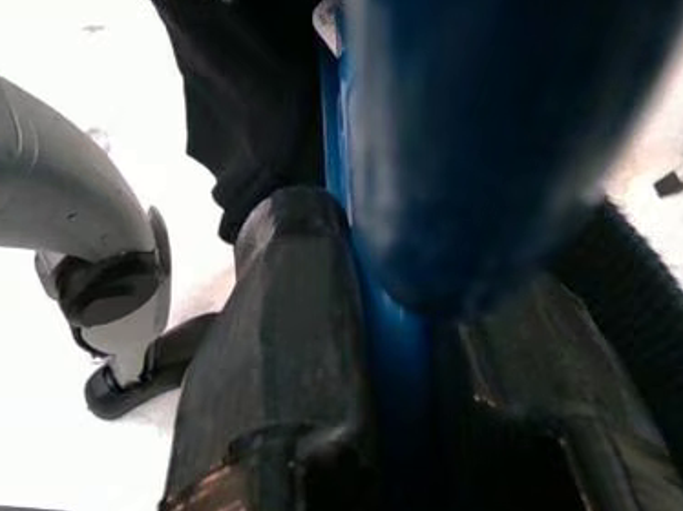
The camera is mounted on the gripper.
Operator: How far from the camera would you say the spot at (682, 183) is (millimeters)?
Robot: 991 millimeters
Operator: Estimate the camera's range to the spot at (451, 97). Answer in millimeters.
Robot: 73 millimeters
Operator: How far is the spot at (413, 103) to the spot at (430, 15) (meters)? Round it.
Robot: 0.01 meters
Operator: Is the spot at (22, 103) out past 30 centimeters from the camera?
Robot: Yes
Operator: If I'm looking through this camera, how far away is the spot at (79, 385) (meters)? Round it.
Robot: 1.00 meters
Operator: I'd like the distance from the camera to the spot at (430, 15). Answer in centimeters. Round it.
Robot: 7 centimeters
